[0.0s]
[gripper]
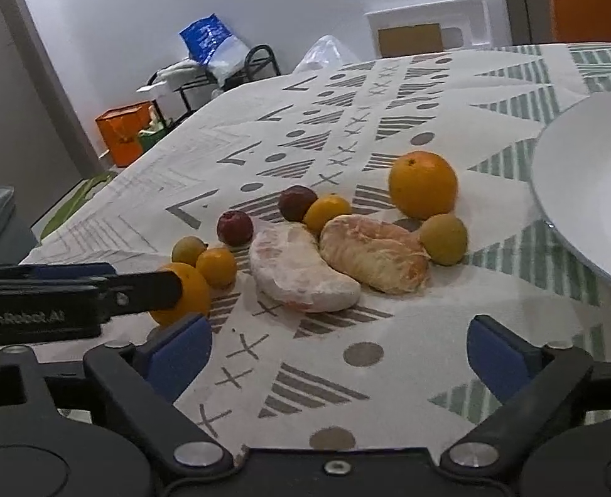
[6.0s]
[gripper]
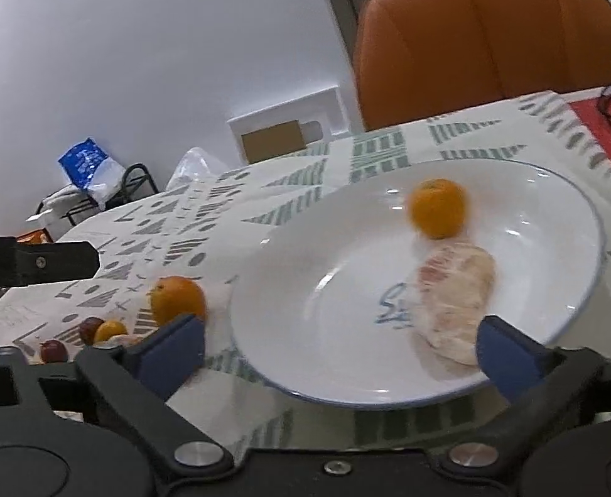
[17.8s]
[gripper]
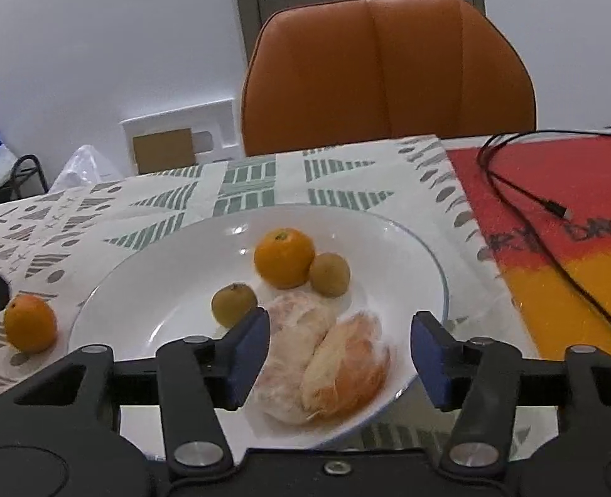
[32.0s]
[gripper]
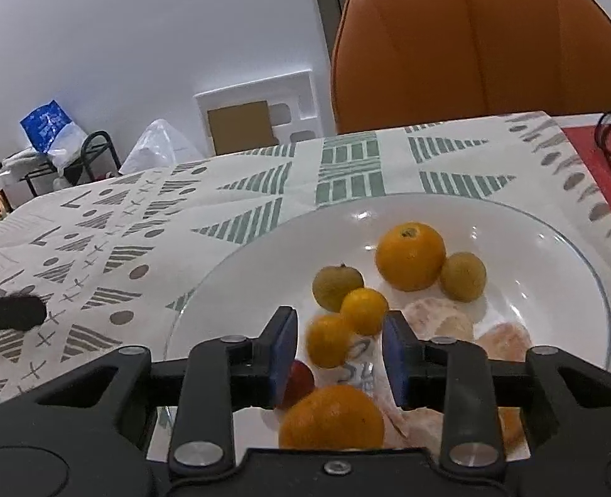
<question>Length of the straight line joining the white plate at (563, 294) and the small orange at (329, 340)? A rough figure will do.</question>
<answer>Around 0.1 m.</answer>
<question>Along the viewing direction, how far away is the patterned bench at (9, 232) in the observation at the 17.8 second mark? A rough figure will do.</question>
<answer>Around 0.5 m.</answer>
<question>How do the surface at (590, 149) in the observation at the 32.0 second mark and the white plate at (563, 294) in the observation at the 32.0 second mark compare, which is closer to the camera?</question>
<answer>The white plate at (563, 294) in the observation at the 32.0 second mark.</answer>
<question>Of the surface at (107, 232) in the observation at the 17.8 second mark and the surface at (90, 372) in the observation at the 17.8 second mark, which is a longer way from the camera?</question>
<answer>The surface at (107, 232) in the observation at the 17.8 second mark.</answer>
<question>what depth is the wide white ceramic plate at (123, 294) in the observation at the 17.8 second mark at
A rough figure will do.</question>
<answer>Around 0.3 m.</answer>
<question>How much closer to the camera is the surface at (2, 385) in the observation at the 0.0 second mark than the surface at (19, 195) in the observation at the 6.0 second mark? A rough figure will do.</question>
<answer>2.1 m.</answer>
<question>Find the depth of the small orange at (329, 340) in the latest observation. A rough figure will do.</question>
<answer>Around 0.2 m.</answer>
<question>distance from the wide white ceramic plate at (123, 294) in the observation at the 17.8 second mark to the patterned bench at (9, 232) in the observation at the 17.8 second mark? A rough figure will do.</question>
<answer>Around 0.3 m.</answer>
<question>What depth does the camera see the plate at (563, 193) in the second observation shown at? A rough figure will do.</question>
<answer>Around 0.2 m.</answer>
